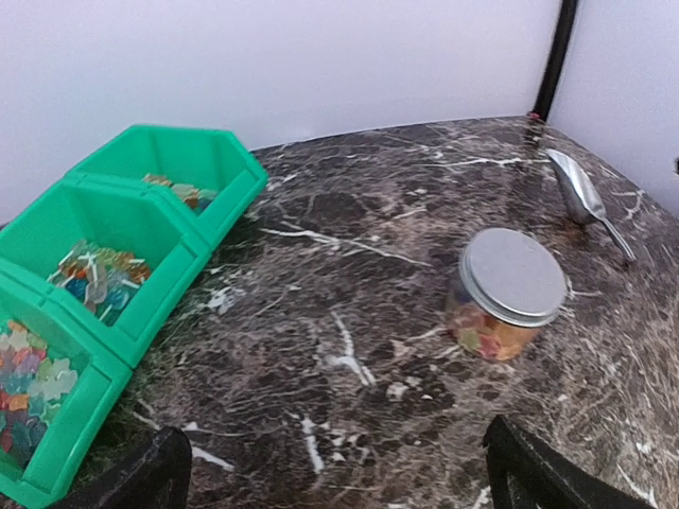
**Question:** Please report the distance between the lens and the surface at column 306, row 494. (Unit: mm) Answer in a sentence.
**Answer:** The distance between the lens and the surface at column 306, row 494 is 188 millimetres.

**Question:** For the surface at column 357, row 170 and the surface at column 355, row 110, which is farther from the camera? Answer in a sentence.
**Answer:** Of the surface at column 357, row 170 and the surface at column 355, row 110, the one with the larger depth is the surface at column 355, row 110.

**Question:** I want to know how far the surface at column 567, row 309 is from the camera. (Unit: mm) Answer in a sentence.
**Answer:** The camera depth at the surface at column 567, row 309 is 295 millimetres.

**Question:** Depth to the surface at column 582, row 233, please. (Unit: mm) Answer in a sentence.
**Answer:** The image puts the surface at column 582, row 233 at a depth of 380 millimetres.

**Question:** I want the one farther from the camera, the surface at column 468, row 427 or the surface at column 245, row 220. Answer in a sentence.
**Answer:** Comparing the surface at column 468, row 427 with the surface at column 245, row 220, the object at greater depth is the surface at column 245, row 220.

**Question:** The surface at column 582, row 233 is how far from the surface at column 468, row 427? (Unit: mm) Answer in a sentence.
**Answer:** The 3D distance between the surface at column 468, row 427 and the surface at column 582, row 233 comes to 309 millimetres.

